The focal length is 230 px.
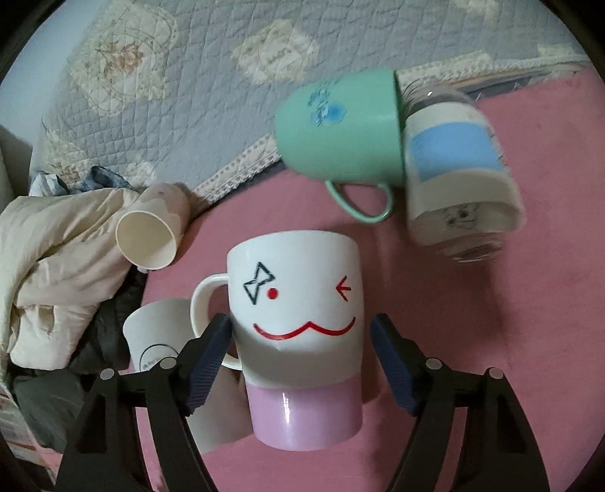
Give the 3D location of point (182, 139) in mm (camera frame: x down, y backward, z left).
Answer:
(-165, -273, 173)

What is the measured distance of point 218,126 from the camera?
0.256 m

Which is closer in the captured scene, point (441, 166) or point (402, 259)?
point (441, 166)

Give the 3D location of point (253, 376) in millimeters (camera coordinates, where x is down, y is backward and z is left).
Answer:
(59, -99, 23)

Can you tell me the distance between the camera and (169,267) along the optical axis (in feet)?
0.851

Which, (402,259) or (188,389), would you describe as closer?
(188,389)

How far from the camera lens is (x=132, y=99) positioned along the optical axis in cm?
21.2

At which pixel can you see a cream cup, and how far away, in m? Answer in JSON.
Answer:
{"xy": [151, 235], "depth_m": 0.237}

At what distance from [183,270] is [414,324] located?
0.785 ft

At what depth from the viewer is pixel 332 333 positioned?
0.096 metres

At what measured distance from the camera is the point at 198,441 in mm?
94

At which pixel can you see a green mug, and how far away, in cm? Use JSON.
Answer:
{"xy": [340, 125], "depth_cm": 12.2}

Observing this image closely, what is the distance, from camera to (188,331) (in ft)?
0.470

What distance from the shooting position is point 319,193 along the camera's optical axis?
0.199 m

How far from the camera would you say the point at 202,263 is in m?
0.235

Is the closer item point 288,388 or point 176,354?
point 288,388

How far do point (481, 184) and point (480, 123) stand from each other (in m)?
0.048

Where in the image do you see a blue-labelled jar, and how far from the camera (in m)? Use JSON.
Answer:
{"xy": [458, 178], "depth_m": 0.095}

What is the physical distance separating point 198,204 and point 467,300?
31.8 cm

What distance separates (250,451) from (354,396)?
4.98 inches
